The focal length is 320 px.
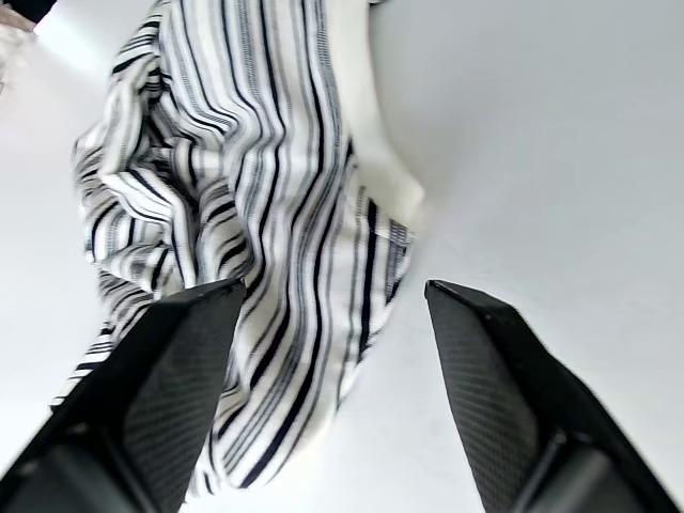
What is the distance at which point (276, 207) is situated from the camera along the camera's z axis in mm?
158

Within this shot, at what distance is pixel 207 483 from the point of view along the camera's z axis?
13.2cm

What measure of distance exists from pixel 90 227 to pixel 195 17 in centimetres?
14.2

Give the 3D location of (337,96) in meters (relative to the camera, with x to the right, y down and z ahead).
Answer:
(-0.004, -0.091, 0.165)

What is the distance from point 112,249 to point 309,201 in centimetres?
13.7

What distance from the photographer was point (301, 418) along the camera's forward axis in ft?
0.417

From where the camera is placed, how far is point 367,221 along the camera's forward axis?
5.46 inches

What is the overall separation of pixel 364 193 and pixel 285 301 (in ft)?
0.196

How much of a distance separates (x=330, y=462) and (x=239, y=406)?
0.043 meters

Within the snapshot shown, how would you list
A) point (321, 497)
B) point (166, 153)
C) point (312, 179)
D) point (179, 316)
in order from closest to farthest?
point (179, 316) < point (321, 497) < point (312, 179) < point (166, 153)

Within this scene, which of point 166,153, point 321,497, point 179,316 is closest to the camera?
point 179,316

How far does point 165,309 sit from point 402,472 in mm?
91

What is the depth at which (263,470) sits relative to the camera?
12.6 cm

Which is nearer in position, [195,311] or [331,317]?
[195,311]

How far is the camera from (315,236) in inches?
5.74

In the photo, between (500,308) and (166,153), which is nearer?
(500,308)

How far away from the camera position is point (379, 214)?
0.456ft

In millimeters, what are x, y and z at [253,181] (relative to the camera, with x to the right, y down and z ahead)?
(-47, -49, 169)

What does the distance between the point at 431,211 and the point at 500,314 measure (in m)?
0.074

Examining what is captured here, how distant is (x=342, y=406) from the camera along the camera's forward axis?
0.124 metres

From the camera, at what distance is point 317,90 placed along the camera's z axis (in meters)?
0.168

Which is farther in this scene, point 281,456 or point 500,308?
point 281,456

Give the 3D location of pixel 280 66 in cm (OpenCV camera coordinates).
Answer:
(-3.4, -11.2, 17.3)
